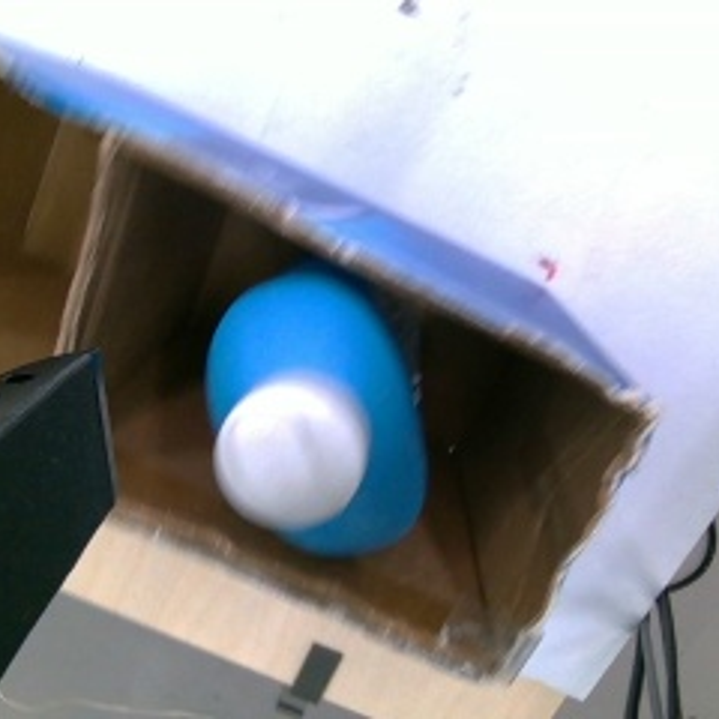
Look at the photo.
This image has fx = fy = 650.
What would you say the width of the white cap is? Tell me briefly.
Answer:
Close to 31 mm.
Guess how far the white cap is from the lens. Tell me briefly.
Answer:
It's 132 mm away.
